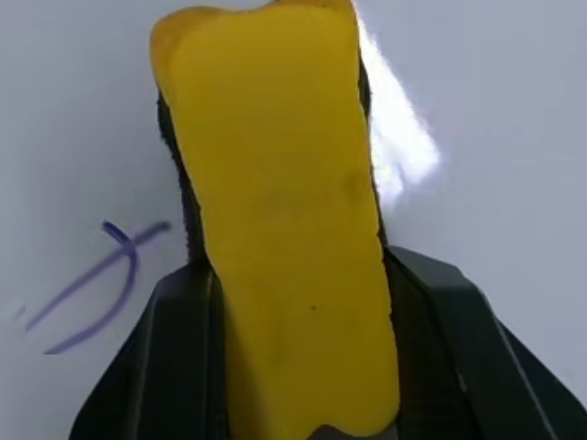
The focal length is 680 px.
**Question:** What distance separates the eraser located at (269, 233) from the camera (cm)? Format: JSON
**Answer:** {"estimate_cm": 8.9}

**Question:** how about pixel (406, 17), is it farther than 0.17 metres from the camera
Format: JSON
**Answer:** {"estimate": false}

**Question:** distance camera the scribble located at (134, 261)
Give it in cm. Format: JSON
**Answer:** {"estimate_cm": 12.7}

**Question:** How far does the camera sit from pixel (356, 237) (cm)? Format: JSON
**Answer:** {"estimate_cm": 8.9}

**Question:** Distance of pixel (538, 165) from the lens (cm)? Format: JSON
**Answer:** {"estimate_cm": 12.4}

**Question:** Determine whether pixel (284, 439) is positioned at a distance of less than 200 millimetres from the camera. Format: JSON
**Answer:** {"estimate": true}

